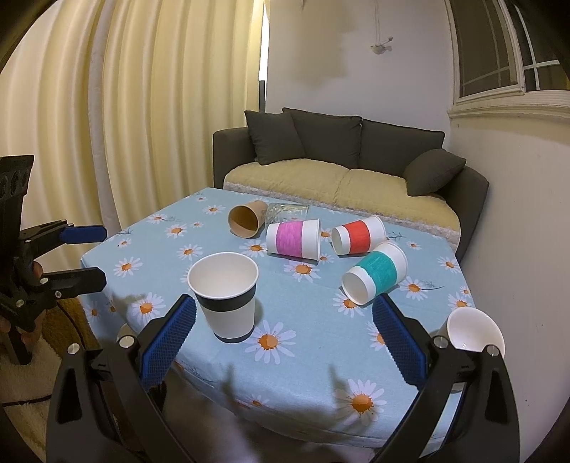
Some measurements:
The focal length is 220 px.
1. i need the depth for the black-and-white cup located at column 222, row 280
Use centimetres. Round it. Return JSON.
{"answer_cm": 24}
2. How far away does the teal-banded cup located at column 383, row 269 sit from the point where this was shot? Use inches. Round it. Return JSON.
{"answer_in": 11}
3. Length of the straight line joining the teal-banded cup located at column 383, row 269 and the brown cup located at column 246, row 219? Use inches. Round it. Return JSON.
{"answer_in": 12}
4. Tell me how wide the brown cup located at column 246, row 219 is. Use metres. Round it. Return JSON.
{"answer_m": 0.08}
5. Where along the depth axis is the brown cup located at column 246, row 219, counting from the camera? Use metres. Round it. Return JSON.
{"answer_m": 0.48}
